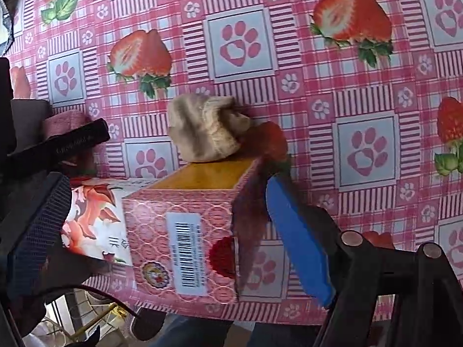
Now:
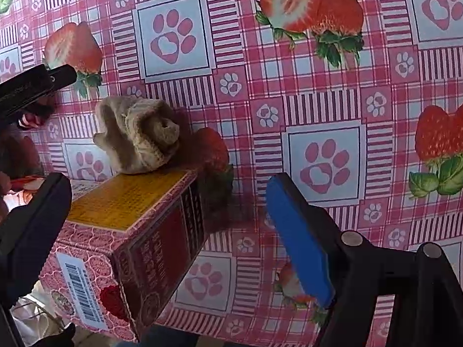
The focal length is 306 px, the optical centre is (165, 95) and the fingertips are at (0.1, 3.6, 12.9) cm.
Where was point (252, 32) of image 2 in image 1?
[307, 40]
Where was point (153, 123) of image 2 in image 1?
[228, 114]
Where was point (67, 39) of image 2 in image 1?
[136, 45]
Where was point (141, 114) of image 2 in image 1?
[219, 106]
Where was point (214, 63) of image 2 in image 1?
[276, 66]
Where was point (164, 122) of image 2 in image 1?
[236, 114]
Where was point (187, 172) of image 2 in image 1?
[254, 160]
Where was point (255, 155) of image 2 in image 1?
[310, 144]
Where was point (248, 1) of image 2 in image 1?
[303, 15]
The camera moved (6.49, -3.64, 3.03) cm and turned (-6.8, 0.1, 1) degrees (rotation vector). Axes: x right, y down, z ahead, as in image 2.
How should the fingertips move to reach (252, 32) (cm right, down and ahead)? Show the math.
In image 1: (307, 40)
Lens distortion: too large to triangulate
Estimated depth ≈ 22.4 cm
Right of the camera ≈ 6.7 cm
Down from the camera ≈ -4.8 cm
Offset = (right, down, depth) - fingertips = (6.7, -4.8, 22.4) - (0.1, 3.6, 12.9) = (6.6, -8.4, 9.5) cm
Is that point where the fingertips would close? no
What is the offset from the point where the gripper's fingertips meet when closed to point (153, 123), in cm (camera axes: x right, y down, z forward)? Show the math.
In image 1: (228, 114)
Lens distortion: small
Corrected for the turn = (228, 114) rotated by (6.8, -0.1, -1) degrees = (227, 77)
Parallax in x = 227 - 153 = 74 px
Pixels from centre = 227 - 165 = 62 px
Depth = (focal length · move right - pixels from centre · move ahead) / parallax = (306 · 6.49 - 62 · 3.03) / 74 = (1985.94 - 187.86) / 74 = 1798.08 / 74 = 24.3 cm
Right of the camera = (x - centre x) · depth / focal length = (153 - 165) · 24.3 / 306 = -1.0 cm
Down from the camera = (y - centre y) · depth / focal length = (123 - 95) · 24.3 / 306 = 2.2 cm
Offset = (right, down, depth) - fingertips = (-1.0, 2.2, 24.3) - (0.1, 3.6, 12.9) = (-1.1, -1.4, 11.4) cm
Is that point where the fingertips would close? no
